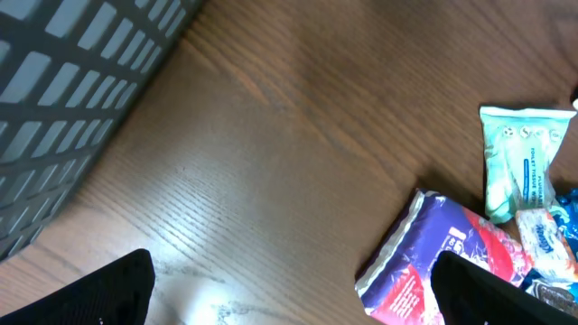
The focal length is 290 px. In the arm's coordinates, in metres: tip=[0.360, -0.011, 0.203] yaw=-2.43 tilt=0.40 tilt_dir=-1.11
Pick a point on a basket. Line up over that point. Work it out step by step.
Basket: at (73, 82)
Spot straight below the gripper: (269, 181)
Error right in the image ~ -0.120 m
Error up in the image ~ 0.076 m
Image right, in the arm's axes = (cos(yaw), sin(yaw)) = (cos(-2.43), sin(-2.43)) = (-0.757, -0.653)
Image up, in the arm's axes = (-sin(yaw), cos(yaw)) = (0.653, -0.757)
Move = error right * image right + error up * image up = -0.120 * (-0.757, -0.653) + 0.076 * (0.653, -0.757) = (0.140, 0.021) m
Goal = tip + move = (0.360, -0.011) + (0.140, 0.021) = (0.500, 0.010) m
Length of the move = sqrt(0.140**2 + 0.021**2) = 0.142 m
Lined up already (within 0.02 m)? 0.142 >= 0.02, so no
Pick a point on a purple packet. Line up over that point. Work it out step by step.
Purple packet: at (432, 236)
Spot straight below the gripper: (269, 181)
Error right in the image ~ 0.147 m
Error up in the image ~ -0.045 m
Image right, in the arm's axes = (cos(yaw), sin(yaw)) = (cos(-2.43), sin(-2.43)) = (-0.757, -0.653)
Image up, in the arm's axes = (-sin(yaw), cos(yaw)) = (0.653, -0.757)
Move = error right * image right + error up * image up = 0.147 * (-0.757, -0.653) + (-0.045) * (0.653, -0.757) = (-0.141, -0.062) m
Goal = tip + move = (0.360, -0.011) + (-0.141, -0.062) = (0.219, -0.073) m
Length of the move = sqrt((-0.141)**2 + (-0.062)**2) = 0.154 m
Lined up already (within 0.02 m)? 0.154 >= 0.02, so no
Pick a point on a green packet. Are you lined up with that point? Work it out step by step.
Green packet: at (519, 171)
Spot straight below the gripper: (269, 181)
Error right in the image ~ 0.250 m
Error up in the image ~ 0.013 m
Image right, in the arm's axes = (cos(yaw), sin(yaw)) = (cos(-2.43), sin(-2.43)) = (-0.757, -0.653)
Image up, in the arm's axes = (-sin(yaw), cos(yaw)) = (0.653, -0.757)
Move = error right * image right + error up * image up = 0.250 * (-0.757, -0.653) + 0.013 * (0.653, -0.757) = (-0.181, -0.173) m
Goal = tip + move = (0.360, -0.011) + (-0.181, -0.173) = (0.179, -0.184) m
Length of the move = sqrt((-0.181)**2 + (-0.173)**2) = 0.250 m
Lined up (within 0.02 m)? 0.250 >= 0.02, so no
